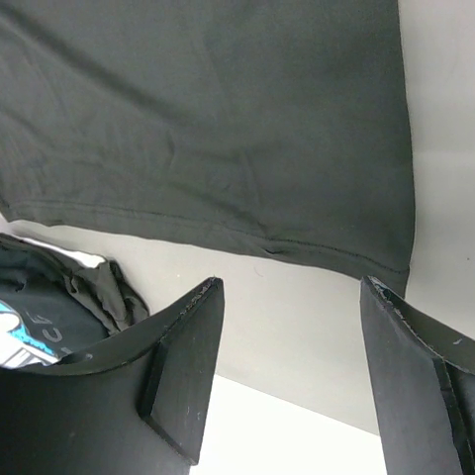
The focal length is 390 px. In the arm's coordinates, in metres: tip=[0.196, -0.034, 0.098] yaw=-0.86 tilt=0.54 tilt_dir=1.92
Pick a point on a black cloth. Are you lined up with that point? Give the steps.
Black cloth: at (239, 128)
Spot straight below the gripper: (370, 185)
Gap right in the picture ~ -0.081 m
Gap up in the picture ~ 0.017 m
Picture right, in the arm's axes = (cos(yaw), sin(yaw)) = (cos(-0.86), sin(-0.86)) = (0.652, -0.758)
Picture up, in the arm's axes = (-sin(yaw), cos(yaw)) = (0.758, 0.652)
Move = gap right * picture right + gap up * picture up = -0.081 * (0.652, -0.758) + 0.017 * (0.758, 0.652) = (-0.040, 0.072) m
Target = tip + move = (0.196, -0.034) + (-0.040, 0.072) = (0.156, 0.038) m
Length of the move = sqrt((-0.040)**2 + 0.072**2) = 0.082 m
Lined up (within 0.02 m)? 0.082 >= 0.02, so no
